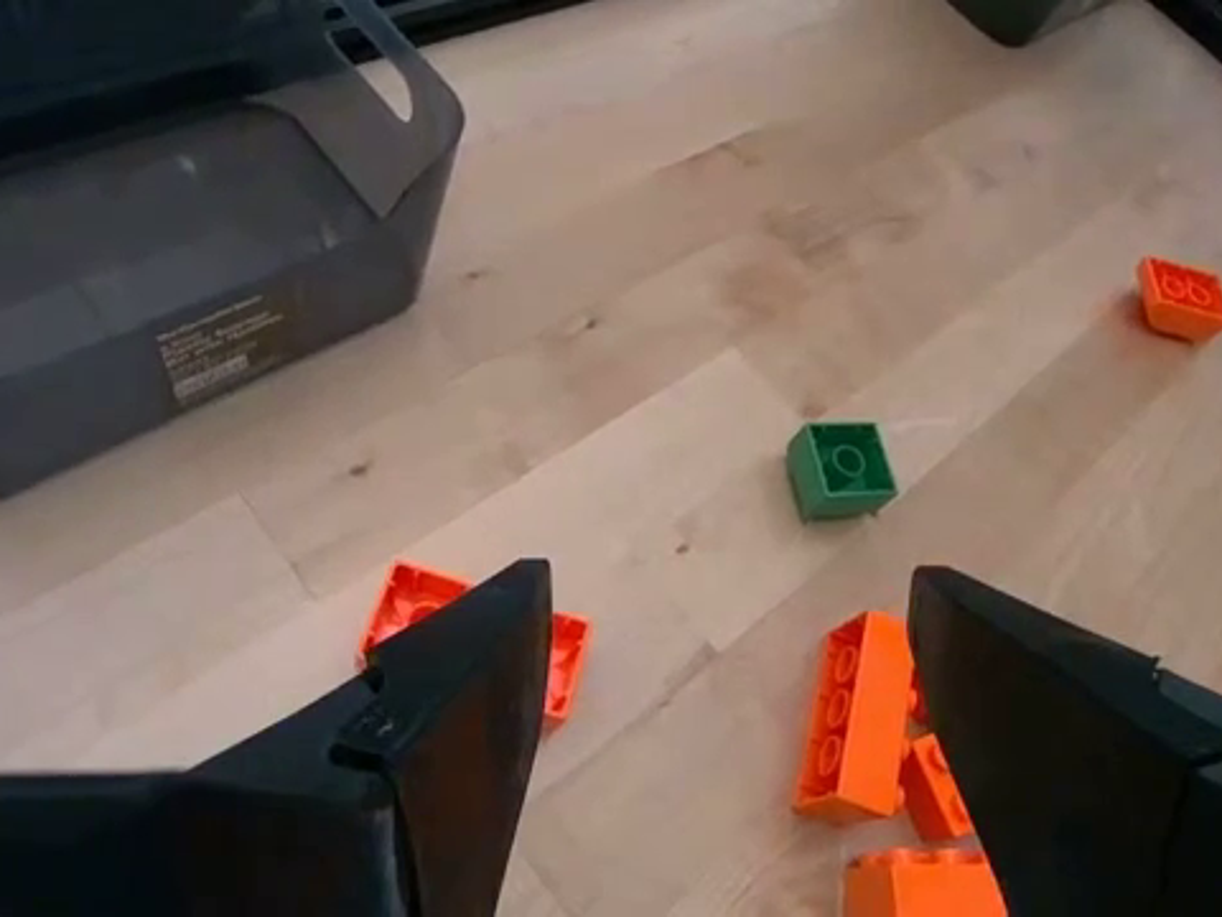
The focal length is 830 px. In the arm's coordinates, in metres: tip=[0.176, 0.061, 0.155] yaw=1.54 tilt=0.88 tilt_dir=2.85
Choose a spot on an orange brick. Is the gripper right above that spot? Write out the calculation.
Orange brick: at (907, 877)
Spot straight below the gripper: (519, 781)
Error right in the picture ≈ 0.114 m
Error up in the picture ≈ -0.027 m
Picture right, in the arm's axes = (cos(yaw), sin(yaw)) = (cos(1.54), sin(1.54)) = (0.031, 1.000)
Picture up, in the arm's axes = (-sin(yaw), cos(yaw)) = (-1.000, 0.031)
Move = error right * picture right + error up * picture up = 0.114 * (0.031, 1.000) + (-0.027) * (-1.000, 0.031) = (0.031, 0.113) m
New position = tip + move = (0.176, 0.061) + (0.031, 0.113) = (0.207, 0.174) m
Distance to move = sqrt(0.031^2 + 0.113^2) = 0.117 m
Lined up (within 0.02 m)? 0.117 >= 0.02, so no
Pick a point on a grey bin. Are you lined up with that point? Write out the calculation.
Grey bin: at (92, 278)
Spot straight below the gripper: (519, 781)
Error right in the picture ≈ -0.167 m
Error up in the picture ≈ 0.164 m
Picture right, in the arm's axes = (cos(yaw), sin(yaw)) = (cos(1.54), sin(1.54)) = (0.031, 1.000)
Picture up, in the arm's axes = (-sin(yaw), cos(yaw)) = (-1.000, 0.031)
Move = error right * picture right + error up * picture up = -0.167 * (0.031, 1.000) + 0.164 * (-1.000, 0.031) = (-0.169, -0.162) m
New position = tip + move = (0.176, 0.061) + (-0.169, -0.162) = (0.007, -0.101) m
Distance to move = sqrt((-0.169)^2 + (-0.162)^2) = 0.234 m
Lined up (within 0.02 m)? 0.234 >= 0.02, so no
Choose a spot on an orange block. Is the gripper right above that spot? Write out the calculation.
Orange block: at (1185, 294)
Spot straight below the gripper: (519, 781)
Error right in the picture ≈ 0.325 m
Error up in the picture ≈ 0.249 m
Picture right, in the arm's axes = (cos(yaw), sin(yaw)) = (cos(1.54), sin(1.54)) = (0.031, 1.000)
Picture up, in the arm's axes = (-sin(yaw), cos(yaw)) = (-1.000, 0.031)
Move = error right * picture right + error up * picture up = 0.325 * (0.031, 1.000) + 0.249 * (-1.000, 0.031) = (-0.239, 0.333) m
New position = tip + move = (0.176, 0.061) + (-0.239, 0.333) = (-0.063, 0.394) m
Distance to move = sqrt((-0.239)^2 + 0.333^2) = 0.410 m
Lined up (within 0.02 m)? 0.410 >= 0.02, so no
